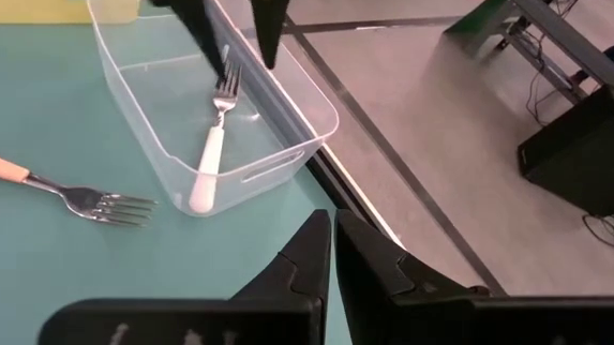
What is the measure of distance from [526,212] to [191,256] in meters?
2.029

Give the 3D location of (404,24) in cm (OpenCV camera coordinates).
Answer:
(71.3, -108.6, 252.4)

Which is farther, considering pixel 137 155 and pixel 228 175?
pixel 137 155

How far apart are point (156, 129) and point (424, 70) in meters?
2.245

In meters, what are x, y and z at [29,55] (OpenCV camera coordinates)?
(-0.248, -0.105, 0.305)

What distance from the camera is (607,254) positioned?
6.265 ft

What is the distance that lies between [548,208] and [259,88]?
2.125 metres

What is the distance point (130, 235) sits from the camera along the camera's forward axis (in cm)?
25.6

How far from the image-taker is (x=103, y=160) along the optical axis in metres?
0.279

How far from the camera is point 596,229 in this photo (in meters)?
1.996

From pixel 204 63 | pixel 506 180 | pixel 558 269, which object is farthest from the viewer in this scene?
pixel 506 180

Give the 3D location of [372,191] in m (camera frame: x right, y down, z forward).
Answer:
(0.286, 0.081, 1.531)

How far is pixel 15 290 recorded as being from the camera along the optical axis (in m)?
0.214

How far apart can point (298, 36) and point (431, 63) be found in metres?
0.970

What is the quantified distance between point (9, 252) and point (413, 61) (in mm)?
2370

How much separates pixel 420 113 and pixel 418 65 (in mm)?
458

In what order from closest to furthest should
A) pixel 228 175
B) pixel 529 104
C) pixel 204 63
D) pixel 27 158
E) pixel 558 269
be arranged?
1. pixel 228 175
2. pixel 27 158
3. pixel 204 63
4. pixel 558 269
5. pixel 529 104

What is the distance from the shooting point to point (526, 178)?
200.2 centimetres

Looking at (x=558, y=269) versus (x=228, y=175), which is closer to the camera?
(x=228, y=175)

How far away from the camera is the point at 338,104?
1.762m

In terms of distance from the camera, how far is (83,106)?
0.298 metres

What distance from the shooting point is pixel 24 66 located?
29.7cm

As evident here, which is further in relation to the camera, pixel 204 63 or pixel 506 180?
pixel 506 180
